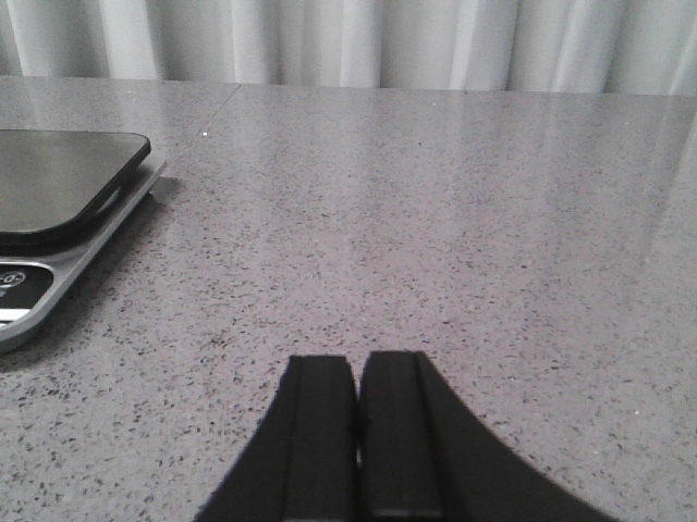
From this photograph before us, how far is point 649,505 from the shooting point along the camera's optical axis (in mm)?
174

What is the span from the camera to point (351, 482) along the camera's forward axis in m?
0.071

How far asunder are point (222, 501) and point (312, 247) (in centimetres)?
25.0

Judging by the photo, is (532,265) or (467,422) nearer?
(467,422)

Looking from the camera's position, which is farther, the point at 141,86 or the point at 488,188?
the point at 141,86

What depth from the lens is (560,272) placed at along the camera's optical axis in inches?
11.68

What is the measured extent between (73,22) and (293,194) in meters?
0.473

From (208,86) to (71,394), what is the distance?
0.508m

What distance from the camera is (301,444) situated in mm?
78

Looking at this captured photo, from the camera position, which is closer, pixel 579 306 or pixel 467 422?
pixel 467 422

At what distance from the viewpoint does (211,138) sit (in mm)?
482

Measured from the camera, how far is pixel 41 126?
19.68 inches

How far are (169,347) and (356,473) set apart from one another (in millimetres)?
177

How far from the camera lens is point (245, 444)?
0.191 m

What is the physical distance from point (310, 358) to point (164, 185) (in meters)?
0.316

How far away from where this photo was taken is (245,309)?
260mm

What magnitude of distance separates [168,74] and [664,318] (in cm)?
61.5

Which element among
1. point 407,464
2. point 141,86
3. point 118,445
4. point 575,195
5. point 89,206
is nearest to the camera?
point 407,464

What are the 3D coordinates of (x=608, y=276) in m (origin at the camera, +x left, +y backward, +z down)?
(-0.143, -0.294, 0.016)

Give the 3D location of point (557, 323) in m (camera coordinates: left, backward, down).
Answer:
(-0.101, -0.256, 0.036)

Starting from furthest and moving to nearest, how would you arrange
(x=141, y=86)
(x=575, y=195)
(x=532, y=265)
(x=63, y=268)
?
(x=141, y=86)
(x=575, y=195)
(x=532, y=265)
(x=63, y=268)

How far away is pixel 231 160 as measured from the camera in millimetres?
434

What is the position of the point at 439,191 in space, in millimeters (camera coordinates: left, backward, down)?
(-69, -390, -41)
